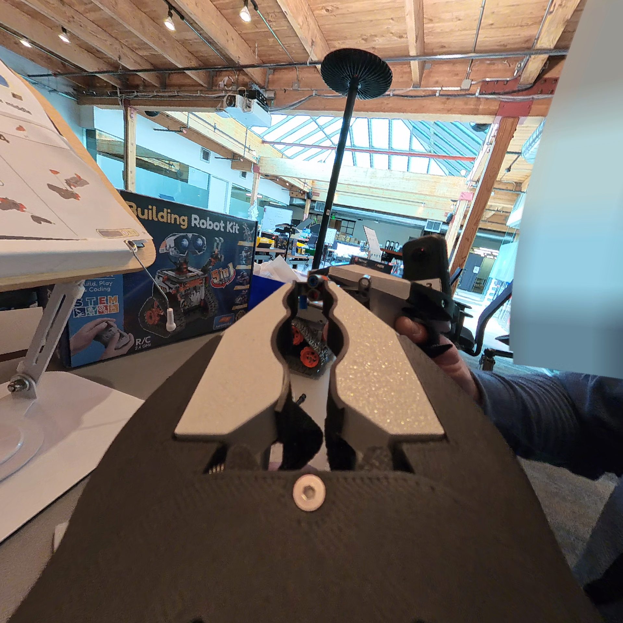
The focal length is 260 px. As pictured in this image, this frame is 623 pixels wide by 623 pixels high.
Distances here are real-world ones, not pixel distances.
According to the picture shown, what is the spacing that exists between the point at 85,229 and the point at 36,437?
0.605ft

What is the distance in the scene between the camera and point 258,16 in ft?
10.51

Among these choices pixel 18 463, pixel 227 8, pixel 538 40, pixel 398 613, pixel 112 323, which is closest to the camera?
pixel 398 613

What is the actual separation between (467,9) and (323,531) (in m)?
4.24

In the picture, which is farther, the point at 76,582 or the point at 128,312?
the point at 128,312

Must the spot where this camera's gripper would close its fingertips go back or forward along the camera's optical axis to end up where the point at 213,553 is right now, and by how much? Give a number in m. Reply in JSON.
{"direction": "back", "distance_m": 0.110}

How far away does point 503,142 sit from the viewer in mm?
3297

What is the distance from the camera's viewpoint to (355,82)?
1447mm

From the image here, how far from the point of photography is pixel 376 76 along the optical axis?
4.639 feet

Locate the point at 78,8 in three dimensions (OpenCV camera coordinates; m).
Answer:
(-3.200, -4.152, 3.583)

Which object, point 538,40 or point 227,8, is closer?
point 538,40

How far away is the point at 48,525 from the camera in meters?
0.18

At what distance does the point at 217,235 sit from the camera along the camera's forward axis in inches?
18.24

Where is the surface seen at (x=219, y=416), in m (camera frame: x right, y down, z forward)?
(-0.024, 0.027, 0.067)

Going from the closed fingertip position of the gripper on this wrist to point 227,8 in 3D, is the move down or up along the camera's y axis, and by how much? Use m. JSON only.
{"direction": "up", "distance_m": 3.700}

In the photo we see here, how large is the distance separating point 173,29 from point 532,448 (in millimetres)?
5459

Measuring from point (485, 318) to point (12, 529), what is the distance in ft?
8.27

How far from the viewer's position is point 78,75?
15.320 ft

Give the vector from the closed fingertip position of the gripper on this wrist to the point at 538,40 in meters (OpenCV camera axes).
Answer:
(2.138, -2.534, 2.307)

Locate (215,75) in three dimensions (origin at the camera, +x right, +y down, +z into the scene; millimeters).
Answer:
(-1569, -3854, 4262)

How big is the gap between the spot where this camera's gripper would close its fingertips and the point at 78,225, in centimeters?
21.0

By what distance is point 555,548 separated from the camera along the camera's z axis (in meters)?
0.05

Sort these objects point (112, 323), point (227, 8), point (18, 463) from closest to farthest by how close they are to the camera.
point (18, 463)
point (112, 323)
point (227, 8)

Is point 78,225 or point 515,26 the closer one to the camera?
point 78,225

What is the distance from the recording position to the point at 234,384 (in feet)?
0.25

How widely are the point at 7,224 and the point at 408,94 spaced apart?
473.0 centimetres

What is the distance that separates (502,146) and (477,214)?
2.743ft
